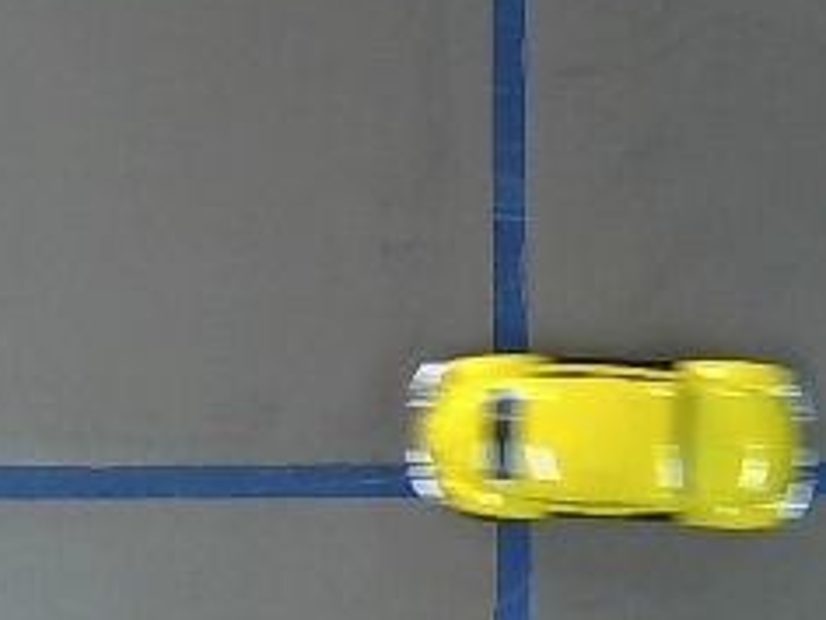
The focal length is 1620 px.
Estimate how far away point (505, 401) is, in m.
0.45
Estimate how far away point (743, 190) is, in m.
0.48
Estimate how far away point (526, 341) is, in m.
0.48
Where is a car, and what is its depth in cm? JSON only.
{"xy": [701, 439], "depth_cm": 44.5}
